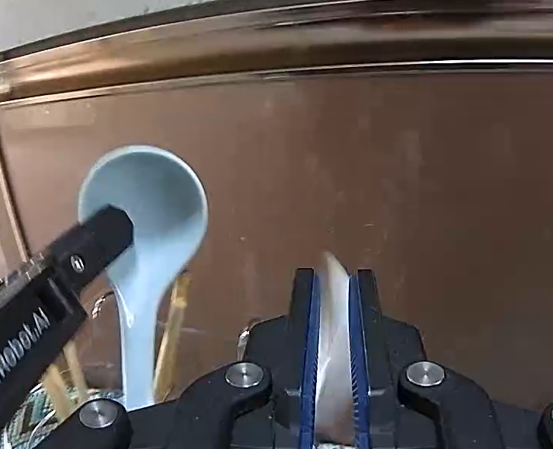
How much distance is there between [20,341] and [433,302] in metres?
0.21

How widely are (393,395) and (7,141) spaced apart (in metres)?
0.35

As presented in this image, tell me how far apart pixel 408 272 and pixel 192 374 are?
0.20 m

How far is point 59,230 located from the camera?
1.109 ft

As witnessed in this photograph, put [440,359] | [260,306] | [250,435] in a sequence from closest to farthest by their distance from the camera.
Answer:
[250,435] < [440,359] < [260,306]

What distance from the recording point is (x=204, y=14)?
0.721 feet

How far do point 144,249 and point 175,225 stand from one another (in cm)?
1.6

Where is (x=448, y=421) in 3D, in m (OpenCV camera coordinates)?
(0.026, 0.032, 0.067)

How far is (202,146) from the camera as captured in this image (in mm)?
255

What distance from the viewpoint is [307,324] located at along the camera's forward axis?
0.327 ft

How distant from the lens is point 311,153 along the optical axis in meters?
0.23

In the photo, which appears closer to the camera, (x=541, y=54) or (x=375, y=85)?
(x=541, y=54)

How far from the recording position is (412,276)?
0.791ft

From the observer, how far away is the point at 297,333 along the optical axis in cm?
9.6

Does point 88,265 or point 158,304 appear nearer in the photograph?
point 88,265

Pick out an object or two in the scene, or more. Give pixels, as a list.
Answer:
- white ceramic spoon (335, 329)

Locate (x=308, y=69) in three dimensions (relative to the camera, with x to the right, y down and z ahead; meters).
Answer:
(0.014, -0.073, 0.214)

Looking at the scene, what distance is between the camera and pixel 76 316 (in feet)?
0.33
